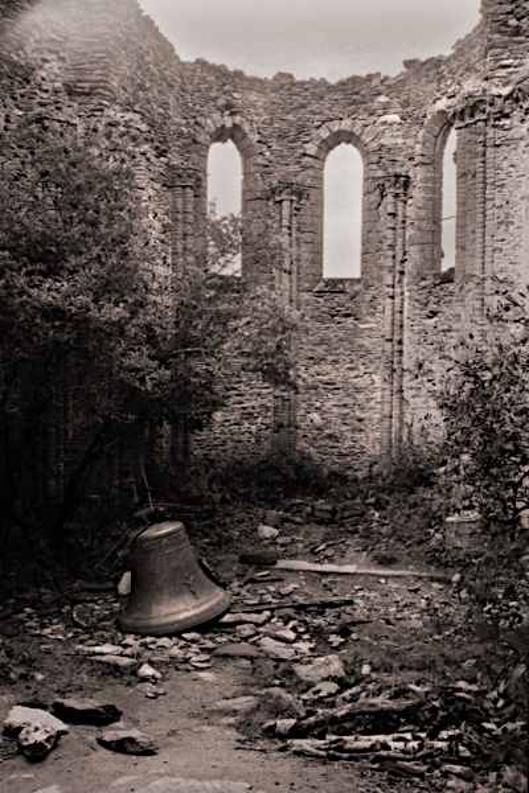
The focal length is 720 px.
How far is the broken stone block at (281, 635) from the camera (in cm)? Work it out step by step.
Endpoints: (264, 631), (296, 636)
Actual size ≈ 35.4 cm
Apparent size = √((296 − 264)² + (636 − 631)²) = 32 px
Distance = focal length × actual size / apparent size = 720 × 35.4 / 32 = 796.5 cm
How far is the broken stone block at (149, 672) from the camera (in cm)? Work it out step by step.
Endpoints: (139, 667), (159, 681)
Actual size ≈ 22.4 cm
Apparent size = √((159 − 139)² + (681 − 667)²) = 24 px
Distance = focal length × actual size / apparent size = 720 × 22.4 / 24 = 672.0 cm
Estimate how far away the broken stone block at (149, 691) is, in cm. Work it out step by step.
Endpoints: (136, 686), (165, 693)
Actual size ≈ 26.9 cm
Apparent size = √((165 − 136)² + (693 − 686)²) = 30 px
Distance = focal length × actual size / apparent size = 720 × 26.9 / 30 = 645.6 cm
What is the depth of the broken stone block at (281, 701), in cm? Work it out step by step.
Endpoints: (258, 708), (304, 708)
Actual size ≈ 37.4 cm
Apparent size = 304 − 258 = 46 px
Distance = focal length × actual size / apparent size = 720 × 37.4 / 46 = 585.4 cm
